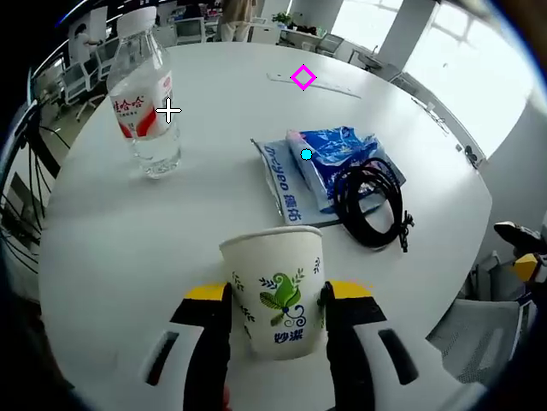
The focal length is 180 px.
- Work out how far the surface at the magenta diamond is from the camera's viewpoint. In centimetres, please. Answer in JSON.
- {"result_cm": 40.8}
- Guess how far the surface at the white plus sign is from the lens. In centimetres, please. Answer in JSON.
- {"result_cm": 11.7}
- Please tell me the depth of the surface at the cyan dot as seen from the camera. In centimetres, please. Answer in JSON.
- {"result_cm": 17.1}
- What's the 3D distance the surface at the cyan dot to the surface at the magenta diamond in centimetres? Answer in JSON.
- {"result_cm": 38.2}
